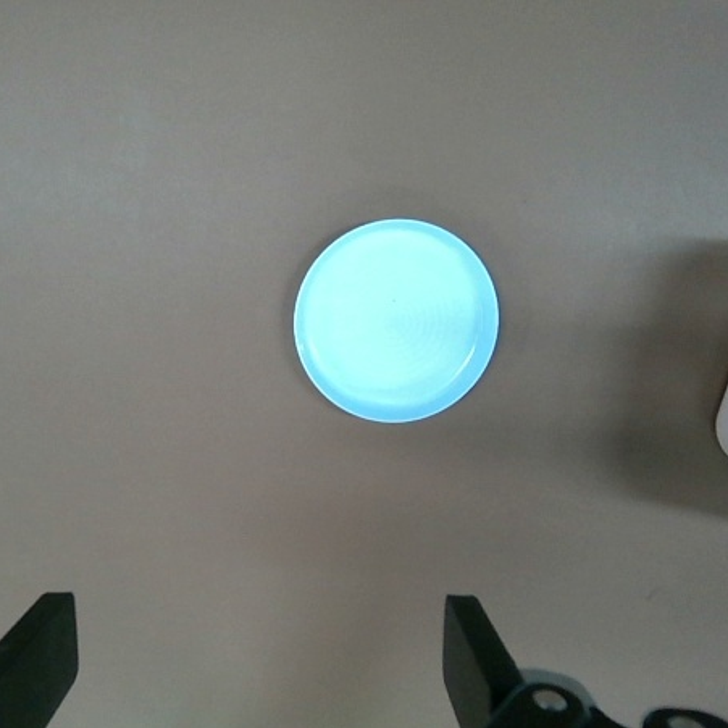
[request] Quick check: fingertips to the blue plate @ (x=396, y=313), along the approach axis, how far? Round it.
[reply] approx. 0.43 m
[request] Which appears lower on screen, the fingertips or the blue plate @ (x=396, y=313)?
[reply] the fingertips
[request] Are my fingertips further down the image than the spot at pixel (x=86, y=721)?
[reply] no
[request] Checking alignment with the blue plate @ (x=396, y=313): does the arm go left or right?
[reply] right
